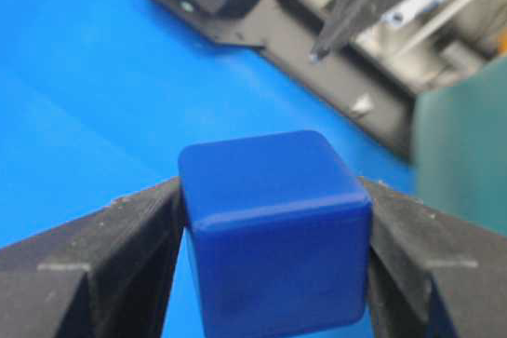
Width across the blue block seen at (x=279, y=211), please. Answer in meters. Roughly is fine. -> Close to 0.04 meters.
